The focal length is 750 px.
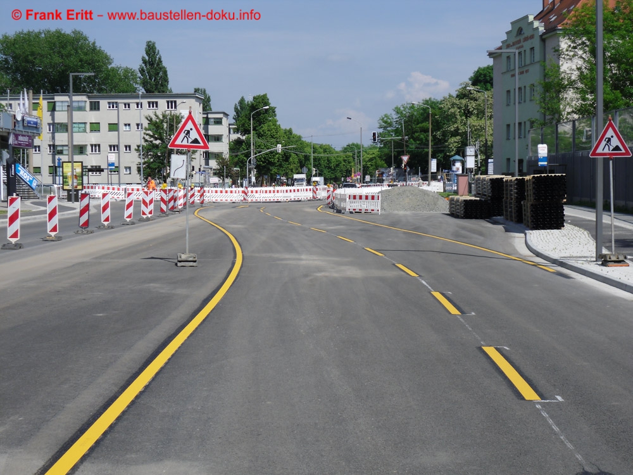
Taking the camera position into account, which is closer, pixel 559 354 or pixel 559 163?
pixel 559 354

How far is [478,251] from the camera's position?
1945 cm

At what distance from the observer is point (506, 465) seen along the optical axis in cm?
457

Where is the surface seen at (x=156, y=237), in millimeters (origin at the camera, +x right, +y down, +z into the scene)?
(-4958, 10, 23219)

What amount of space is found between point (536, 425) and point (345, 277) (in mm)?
8405

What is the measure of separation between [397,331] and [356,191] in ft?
113

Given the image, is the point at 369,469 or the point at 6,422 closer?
the point at 369,469

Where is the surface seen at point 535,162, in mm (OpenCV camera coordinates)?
(13874, -4745, 47344)

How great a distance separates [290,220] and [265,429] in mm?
28439

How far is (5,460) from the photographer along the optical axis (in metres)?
4.59

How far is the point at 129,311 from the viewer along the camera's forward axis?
991 cm

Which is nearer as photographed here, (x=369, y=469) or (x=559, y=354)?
(x=369, y=469)

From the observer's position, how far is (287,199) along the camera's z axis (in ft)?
224

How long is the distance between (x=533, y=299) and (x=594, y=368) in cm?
431

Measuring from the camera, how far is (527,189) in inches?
1040

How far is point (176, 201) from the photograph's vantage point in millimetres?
44031

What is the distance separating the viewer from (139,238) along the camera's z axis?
75.5ft

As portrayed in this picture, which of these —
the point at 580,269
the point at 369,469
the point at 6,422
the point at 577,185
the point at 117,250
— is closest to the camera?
the point at 369,469

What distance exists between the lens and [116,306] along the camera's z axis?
10297 mm

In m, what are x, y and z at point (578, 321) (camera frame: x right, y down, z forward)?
(3.36, 1.08, 9.59)

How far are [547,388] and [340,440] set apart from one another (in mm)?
2243

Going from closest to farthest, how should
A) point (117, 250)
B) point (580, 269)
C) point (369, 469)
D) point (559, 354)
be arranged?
point (369, 469)
point (559, 354)
point (580, 269)
point (117, 250)

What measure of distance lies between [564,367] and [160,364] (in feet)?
12.5
